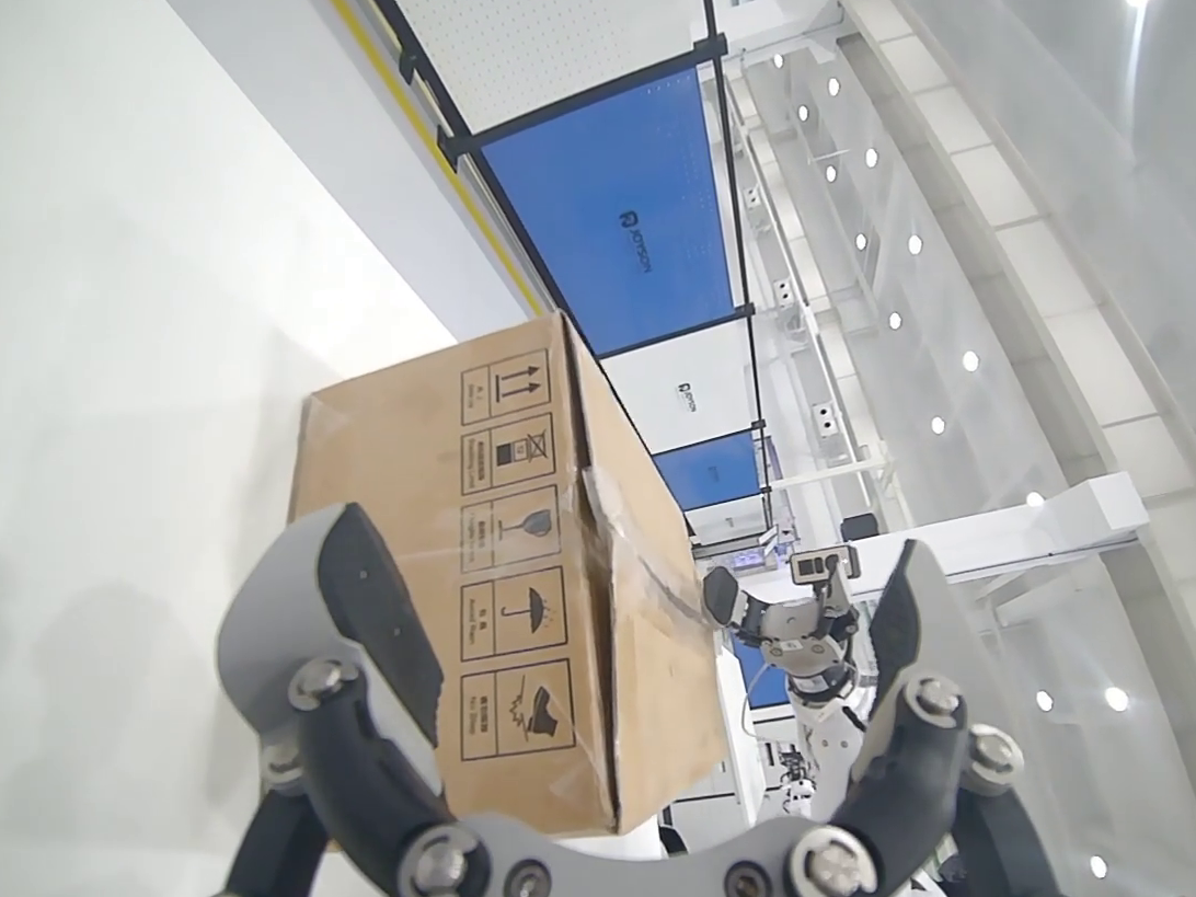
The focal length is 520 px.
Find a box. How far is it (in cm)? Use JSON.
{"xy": [530, 524], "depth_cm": 22.3}
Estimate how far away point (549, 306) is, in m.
2.974
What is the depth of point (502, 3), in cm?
167.1
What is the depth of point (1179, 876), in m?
4.295
